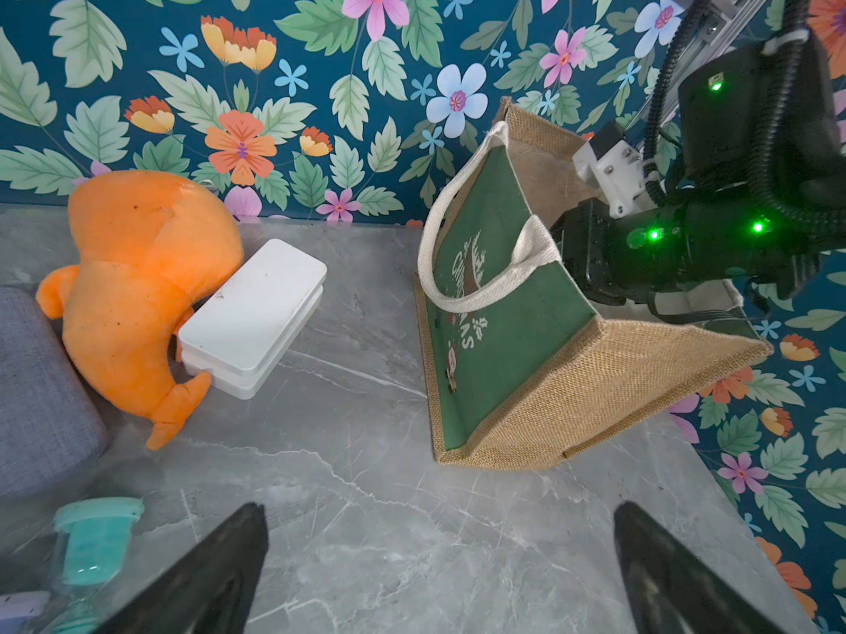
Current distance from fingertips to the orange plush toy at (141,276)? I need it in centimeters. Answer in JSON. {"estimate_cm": 31.3}
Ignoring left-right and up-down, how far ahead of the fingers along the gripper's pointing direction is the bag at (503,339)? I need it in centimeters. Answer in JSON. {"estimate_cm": 17.7}
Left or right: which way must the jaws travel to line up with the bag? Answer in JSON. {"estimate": "right"}
